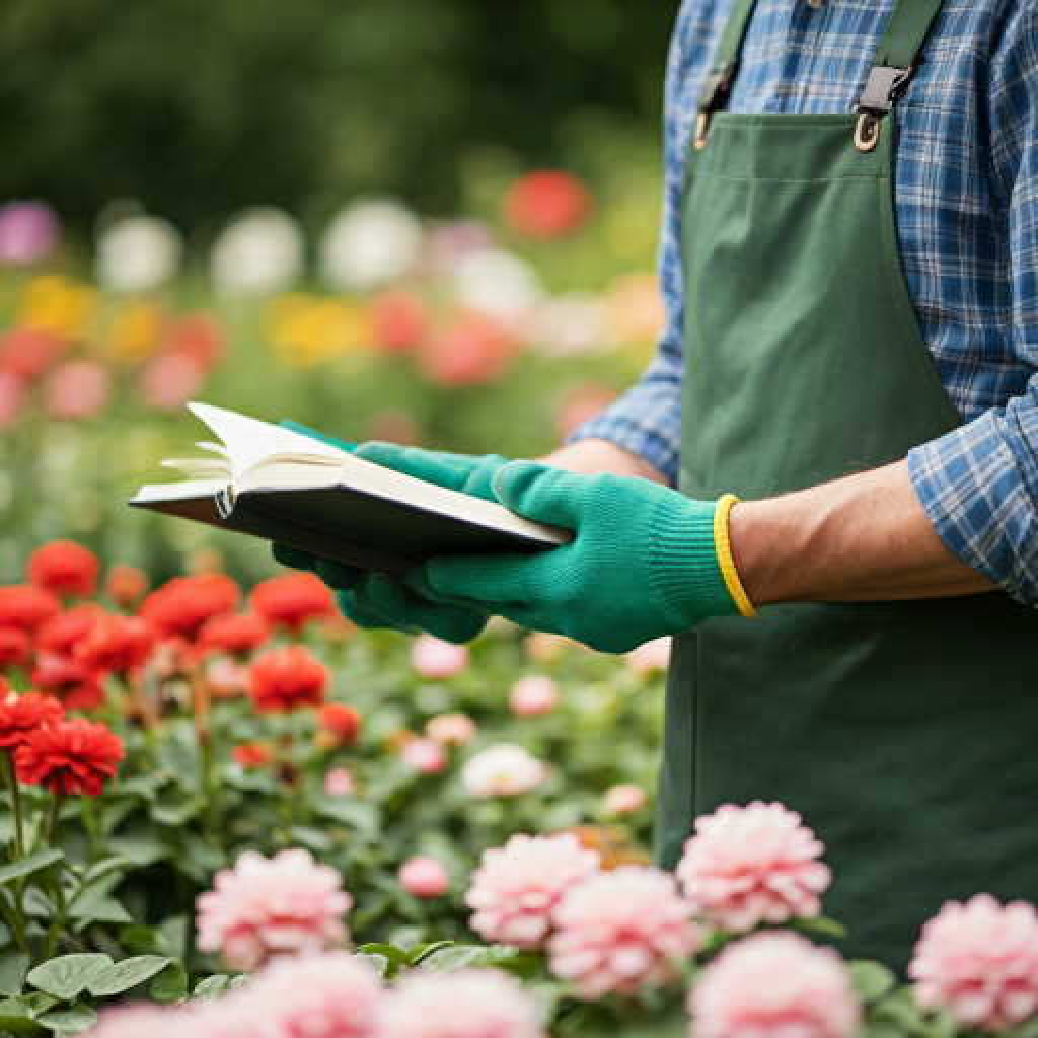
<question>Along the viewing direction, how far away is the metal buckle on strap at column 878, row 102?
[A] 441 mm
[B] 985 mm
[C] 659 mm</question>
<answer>[B] 985 mm</answer>
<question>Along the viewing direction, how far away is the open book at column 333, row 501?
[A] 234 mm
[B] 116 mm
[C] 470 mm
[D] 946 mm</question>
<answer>[D] 946 mm</answer>
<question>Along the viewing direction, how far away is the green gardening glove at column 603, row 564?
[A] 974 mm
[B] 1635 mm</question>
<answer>[A] 974 mm</answer>
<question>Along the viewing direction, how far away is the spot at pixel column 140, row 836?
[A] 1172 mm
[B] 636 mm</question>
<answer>[A] 1172 mm</answer>
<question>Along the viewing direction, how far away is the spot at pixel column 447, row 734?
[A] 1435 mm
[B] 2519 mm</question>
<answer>[A] 1435 mm</answer>
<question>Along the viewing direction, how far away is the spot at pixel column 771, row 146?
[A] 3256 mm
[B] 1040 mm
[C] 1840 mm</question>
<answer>[B] 1040 mm</answer>
